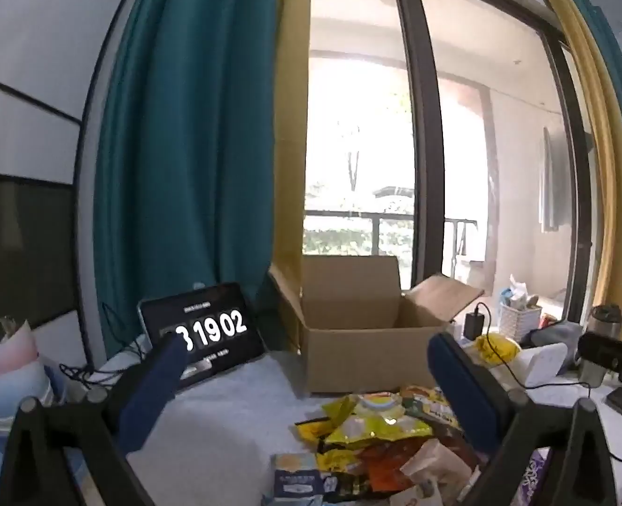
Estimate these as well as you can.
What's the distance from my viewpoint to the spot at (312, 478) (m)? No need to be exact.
~0.24m.
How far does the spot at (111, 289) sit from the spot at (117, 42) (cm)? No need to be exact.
~57cm.
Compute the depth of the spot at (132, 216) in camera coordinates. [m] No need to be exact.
~0.54m.
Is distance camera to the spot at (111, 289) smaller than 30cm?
No.
